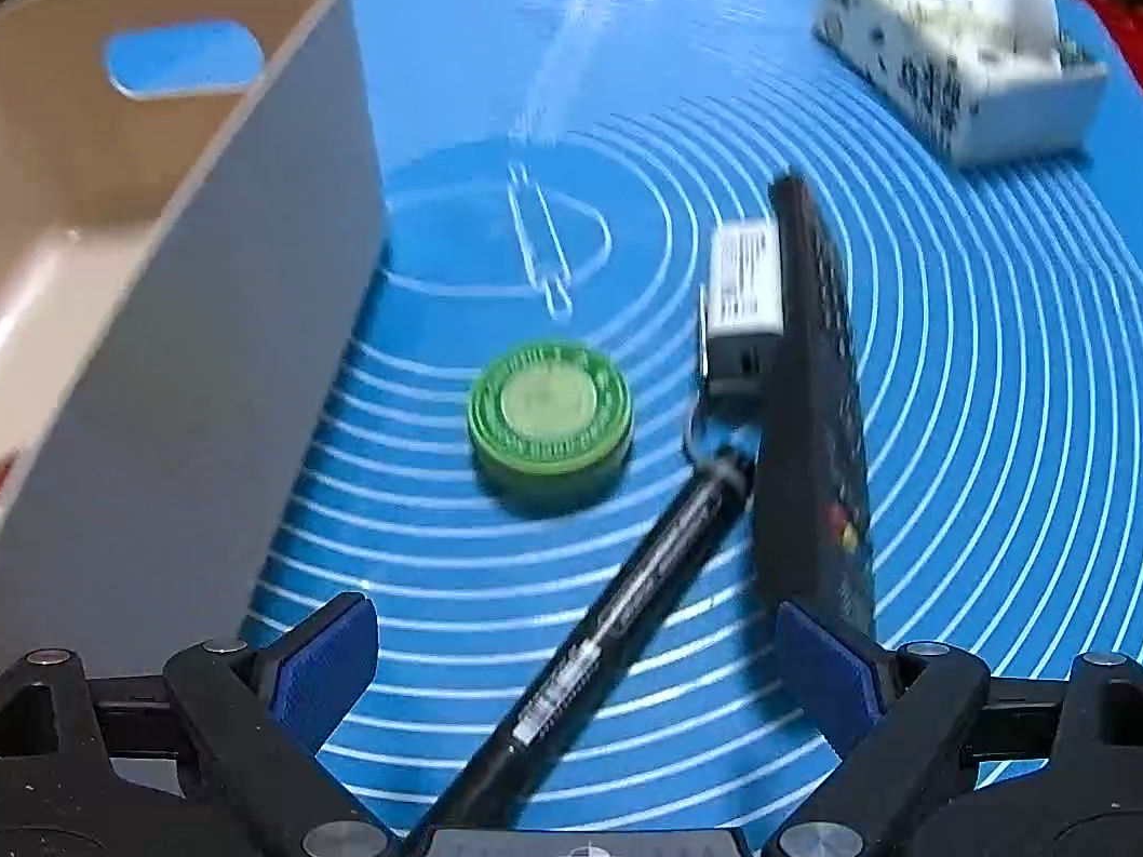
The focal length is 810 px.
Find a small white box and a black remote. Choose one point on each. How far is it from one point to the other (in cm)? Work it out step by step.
Small white box: at (745, 300), depth ≈ 23.7 cm
Black remote: at (821, 399), depth ≈ 20.9 cm
Offset in the image plane ≈ 3.4 cm
Depth offset = 23.7 − 20.9 = 2.8 cm
Straight-line distance = √(offset in the image plane² + depth offset²) = √(3.4² + 2.8²) = 4.4 cm
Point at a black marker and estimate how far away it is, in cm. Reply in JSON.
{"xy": [624, 615], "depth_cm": 20.3}
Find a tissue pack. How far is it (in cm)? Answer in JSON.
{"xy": [950, 65], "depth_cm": 29.6}
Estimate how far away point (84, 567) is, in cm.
13.0
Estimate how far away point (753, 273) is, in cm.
24.3
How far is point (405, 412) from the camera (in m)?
0.258
